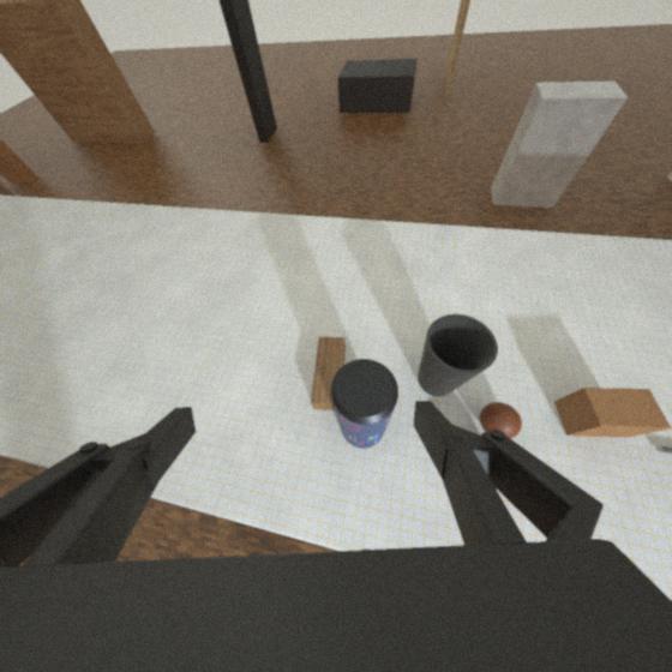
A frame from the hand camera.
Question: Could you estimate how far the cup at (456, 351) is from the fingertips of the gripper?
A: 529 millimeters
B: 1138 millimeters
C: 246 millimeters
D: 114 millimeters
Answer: C: 246 millimeters

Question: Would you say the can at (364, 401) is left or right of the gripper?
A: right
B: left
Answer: A: right

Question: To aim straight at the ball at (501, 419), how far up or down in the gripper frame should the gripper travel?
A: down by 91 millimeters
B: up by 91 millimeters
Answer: A: down by 91 millimeters

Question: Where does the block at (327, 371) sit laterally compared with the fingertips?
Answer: Right by 11 millimeters.

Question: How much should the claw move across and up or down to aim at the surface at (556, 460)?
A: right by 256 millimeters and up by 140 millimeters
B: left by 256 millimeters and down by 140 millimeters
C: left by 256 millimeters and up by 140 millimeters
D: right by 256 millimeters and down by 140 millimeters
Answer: D: right by 256 millimeters and down by 140 millimeters

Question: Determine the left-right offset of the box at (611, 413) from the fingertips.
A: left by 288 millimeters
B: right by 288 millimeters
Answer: B: right by 288 millimeters

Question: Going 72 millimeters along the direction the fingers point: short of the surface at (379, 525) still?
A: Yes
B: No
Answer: A: Yes

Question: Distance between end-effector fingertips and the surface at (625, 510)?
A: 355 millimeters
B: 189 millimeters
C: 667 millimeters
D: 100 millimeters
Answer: A: 355 millimeters

